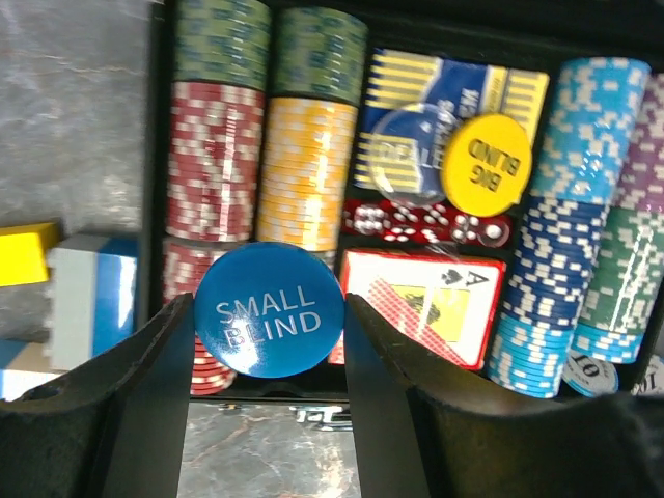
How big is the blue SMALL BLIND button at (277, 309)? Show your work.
Physical span: about 4.2 cm
Edge pixels: (194, 309), (343, 309)
Span in the image = 343 - 194 = 149 px
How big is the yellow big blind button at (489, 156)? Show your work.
Physical span: about 4.9 cm
Edge pixels: (470, 213), (503, 115)
Span in the image = sqrt((503 - 470)^2 + (213 - 115)^2) = 103 px
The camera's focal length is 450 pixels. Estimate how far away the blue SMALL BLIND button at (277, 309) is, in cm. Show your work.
Distance = focal length * physical span / span in the image = 450 * 4.2 / 149 = 12.7 cm
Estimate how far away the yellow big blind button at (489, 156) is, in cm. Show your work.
Distance = focal length * physical span / span in the image = 450 * 4.9 / 103 = 21.4 cm
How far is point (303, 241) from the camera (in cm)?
20.7
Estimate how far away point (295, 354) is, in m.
0.13
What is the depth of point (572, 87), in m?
0.22
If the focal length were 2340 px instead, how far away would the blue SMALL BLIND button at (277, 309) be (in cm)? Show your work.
Distance = focal length * physical span / span in the image = 2340 * 4.2 / 149 = 66.0 cm
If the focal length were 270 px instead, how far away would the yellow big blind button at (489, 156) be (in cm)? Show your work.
Distance = focal length * physical span / span in the image = 270 * 4.9 / 103 = 12.8 cm
